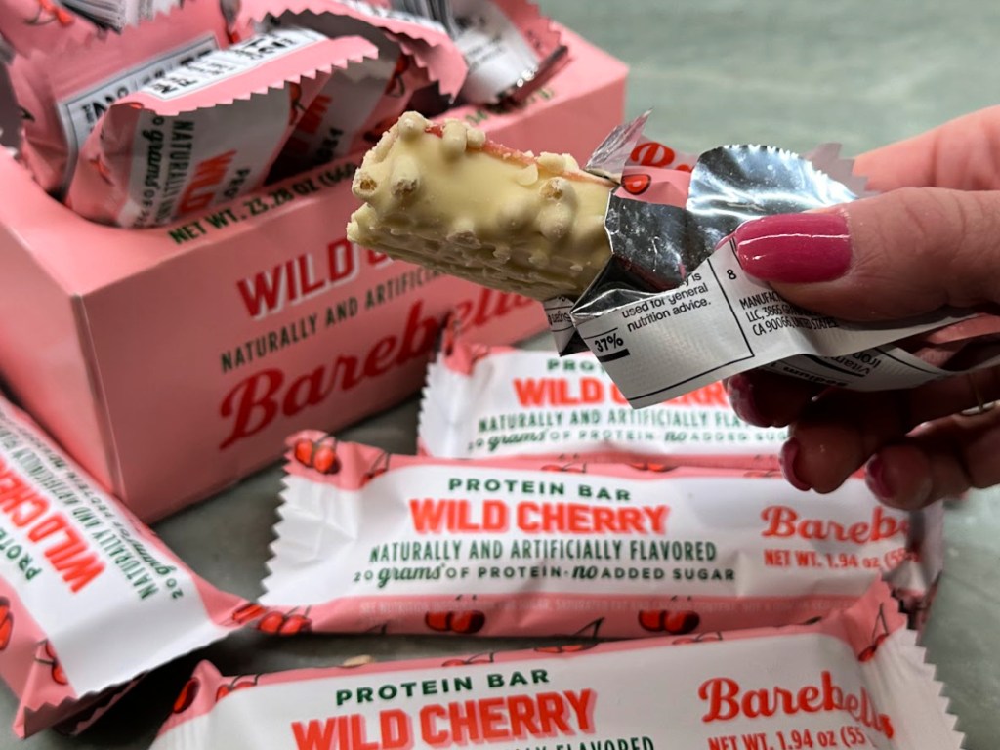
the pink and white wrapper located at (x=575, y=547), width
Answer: 41 mm
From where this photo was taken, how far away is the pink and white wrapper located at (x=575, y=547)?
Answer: 381 mm
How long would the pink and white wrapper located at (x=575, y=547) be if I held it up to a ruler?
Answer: 165 mm
